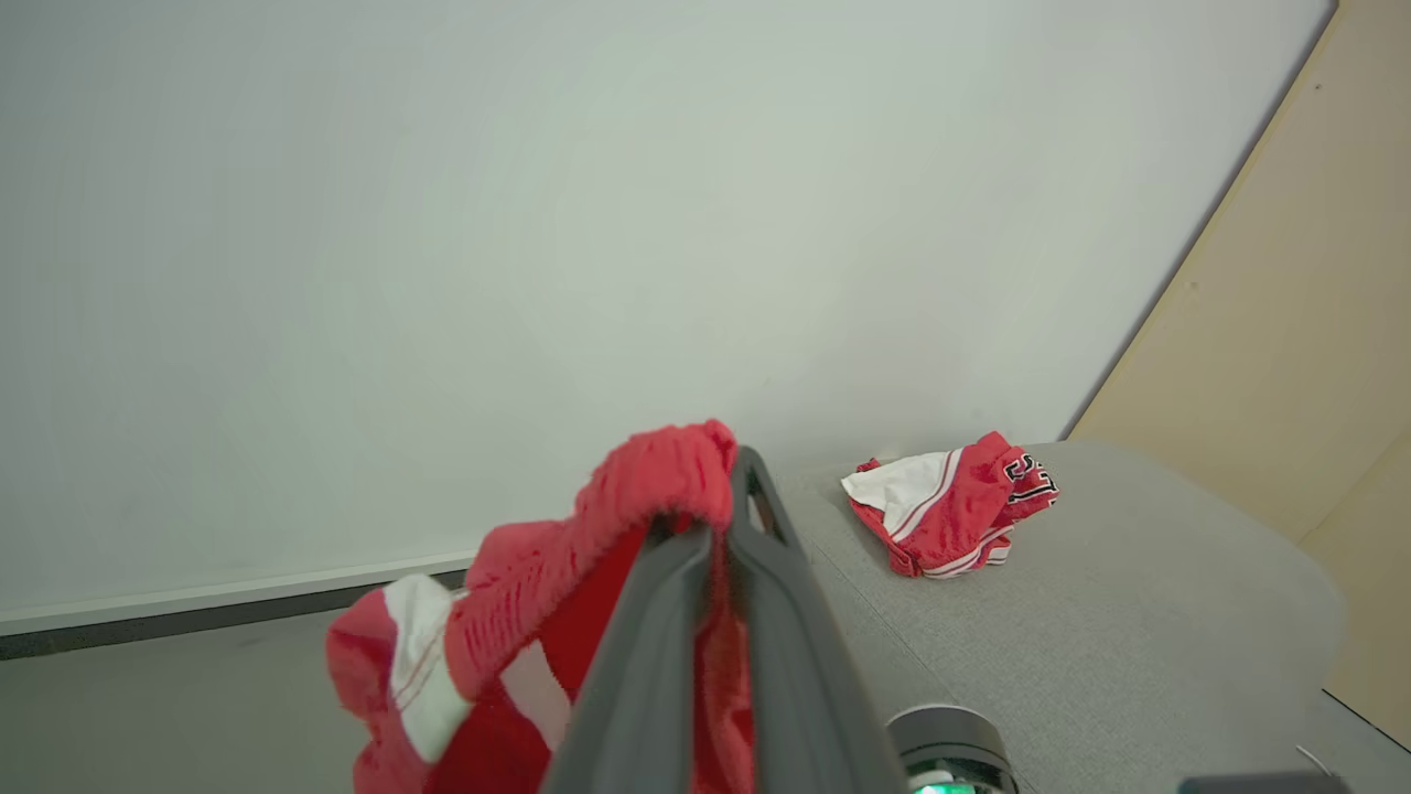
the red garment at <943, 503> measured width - 5.3 in.
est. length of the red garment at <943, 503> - 7.7 in.
